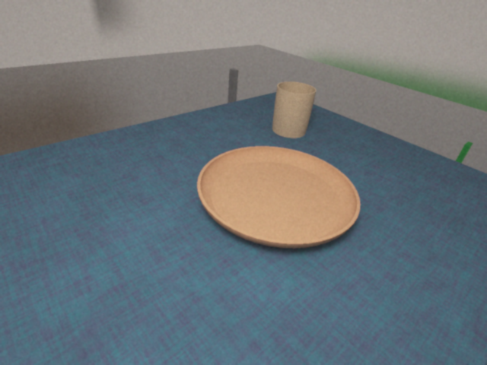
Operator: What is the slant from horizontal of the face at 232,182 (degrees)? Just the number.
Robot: 0
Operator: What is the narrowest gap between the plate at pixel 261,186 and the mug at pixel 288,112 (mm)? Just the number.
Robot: 98
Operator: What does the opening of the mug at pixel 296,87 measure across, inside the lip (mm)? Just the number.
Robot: 73
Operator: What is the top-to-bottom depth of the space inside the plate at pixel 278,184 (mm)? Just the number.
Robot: 20
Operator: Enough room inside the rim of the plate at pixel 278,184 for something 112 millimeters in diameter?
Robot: Yes.
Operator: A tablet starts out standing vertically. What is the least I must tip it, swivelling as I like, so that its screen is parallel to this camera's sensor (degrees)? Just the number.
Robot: 35
